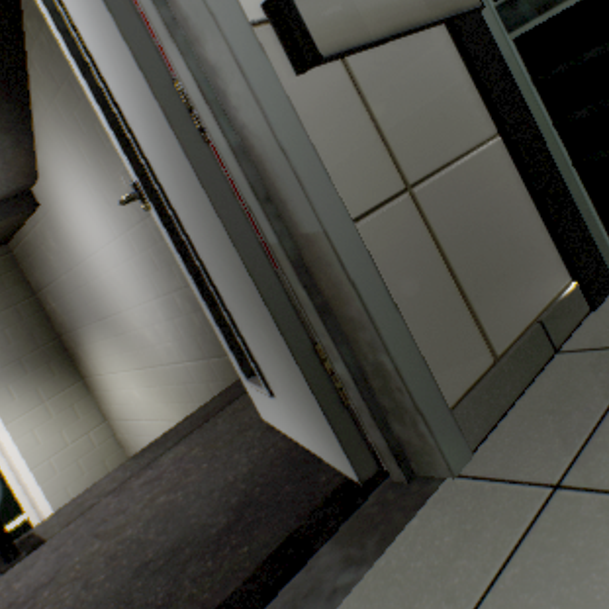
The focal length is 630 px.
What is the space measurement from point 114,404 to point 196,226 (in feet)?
17.3

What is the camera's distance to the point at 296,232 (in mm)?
1443

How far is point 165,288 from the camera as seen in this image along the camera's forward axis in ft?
14.5

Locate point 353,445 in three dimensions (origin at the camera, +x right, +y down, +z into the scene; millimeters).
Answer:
(134, 336, 1654)

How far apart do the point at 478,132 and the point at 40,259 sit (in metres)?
5.47

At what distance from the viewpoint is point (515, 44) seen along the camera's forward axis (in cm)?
174

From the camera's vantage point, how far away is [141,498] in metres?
2.53

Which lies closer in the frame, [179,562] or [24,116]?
[179,562]

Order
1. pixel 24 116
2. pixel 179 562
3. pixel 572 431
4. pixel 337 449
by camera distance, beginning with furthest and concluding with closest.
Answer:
pixel 24 116
pixel 179 562
pixel 337 449
pixel 572 431

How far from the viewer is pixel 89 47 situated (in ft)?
6.17

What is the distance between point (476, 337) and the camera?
62.7 inches

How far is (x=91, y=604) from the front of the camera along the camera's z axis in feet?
6.40

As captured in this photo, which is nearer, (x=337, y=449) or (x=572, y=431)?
(x=572, y=431)

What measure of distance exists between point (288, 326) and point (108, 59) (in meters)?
0.89

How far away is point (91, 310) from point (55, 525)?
10.8 ft

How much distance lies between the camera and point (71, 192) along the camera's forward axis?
487cm

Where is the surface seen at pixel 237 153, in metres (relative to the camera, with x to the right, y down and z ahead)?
(-0.15, -0.35, 1.42)

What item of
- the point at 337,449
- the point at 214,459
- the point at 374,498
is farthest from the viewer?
the point at 214,459

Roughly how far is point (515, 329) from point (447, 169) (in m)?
0.47

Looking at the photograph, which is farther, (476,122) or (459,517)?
(476,122)

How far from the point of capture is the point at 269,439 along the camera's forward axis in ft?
7.75

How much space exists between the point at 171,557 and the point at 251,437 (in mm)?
609

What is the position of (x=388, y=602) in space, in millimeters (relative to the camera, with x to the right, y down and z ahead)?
(163, 519, 1237)
